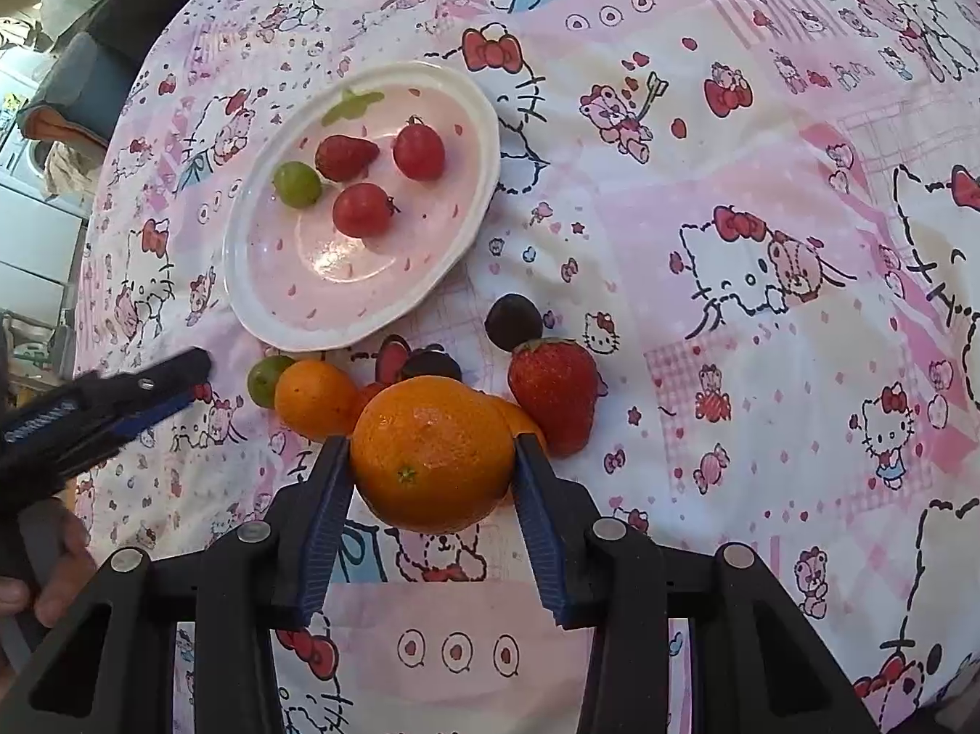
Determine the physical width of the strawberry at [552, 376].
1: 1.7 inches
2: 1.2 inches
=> 2
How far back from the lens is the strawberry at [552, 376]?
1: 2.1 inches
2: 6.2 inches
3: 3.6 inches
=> 2
